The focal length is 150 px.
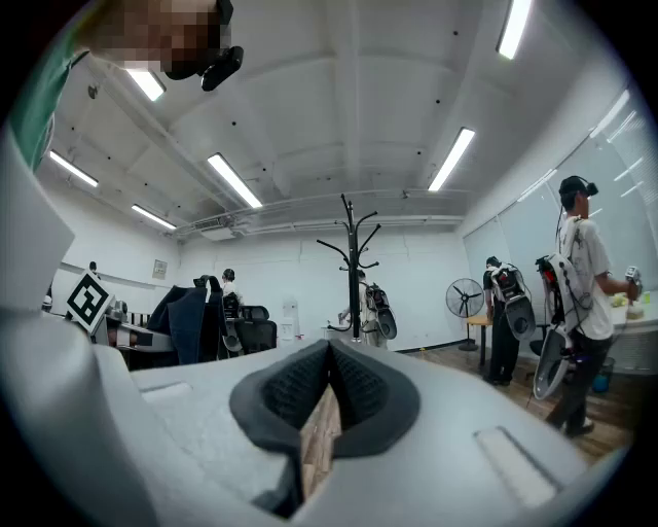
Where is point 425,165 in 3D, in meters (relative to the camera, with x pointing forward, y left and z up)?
(2.767, -2.087, 2.131)

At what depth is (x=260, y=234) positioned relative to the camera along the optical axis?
3975 mm

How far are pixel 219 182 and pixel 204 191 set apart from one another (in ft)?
1.73

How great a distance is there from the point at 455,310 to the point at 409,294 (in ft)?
3.45

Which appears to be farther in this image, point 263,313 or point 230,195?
point 230,195

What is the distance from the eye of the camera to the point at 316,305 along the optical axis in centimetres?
332.6

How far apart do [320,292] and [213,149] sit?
360.5cm

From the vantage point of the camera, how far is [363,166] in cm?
295.9

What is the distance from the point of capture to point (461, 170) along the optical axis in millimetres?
2271

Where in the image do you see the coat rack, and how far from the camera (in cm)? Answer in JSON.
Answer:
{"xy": [353, 270], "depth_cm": 80.7}

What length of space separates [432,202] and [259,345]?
14.325 feet

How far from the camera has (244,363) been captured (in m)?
0.07

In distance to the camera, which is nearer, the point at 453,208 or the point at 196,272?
the point at 453,208

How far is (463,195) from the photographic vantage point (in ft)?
9.08

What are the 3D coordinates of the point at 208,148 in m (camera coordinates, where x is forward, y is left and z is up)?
(2.001, 2.229, 2.069)

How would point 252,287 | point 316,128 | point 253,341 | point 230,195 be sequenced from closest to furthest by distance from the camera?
1. point 253,341
2. point 316,128
3. point 230,195
4. point 252,287

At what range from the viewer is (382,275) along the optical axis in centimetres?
332.9

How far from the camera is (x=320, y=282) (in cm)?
345.8
